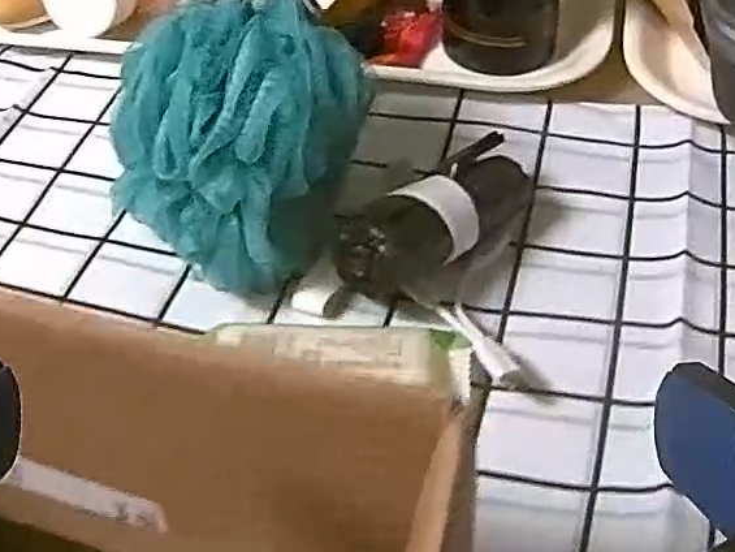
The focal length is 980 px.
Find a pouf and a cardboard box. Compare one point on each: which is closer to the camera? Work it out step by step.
Pouf: pixel (240, 115), depth ≈ 36.9 cm
Cardboard box: pixel (148, 402), depth ≈ 19.2 cm
Compare the depths: 19.2 < 36.9
Closer to the camera: cardboard box
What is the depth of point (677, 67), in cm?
51.6
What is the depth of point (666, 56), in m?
0.520
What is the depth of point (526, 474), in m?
0.337
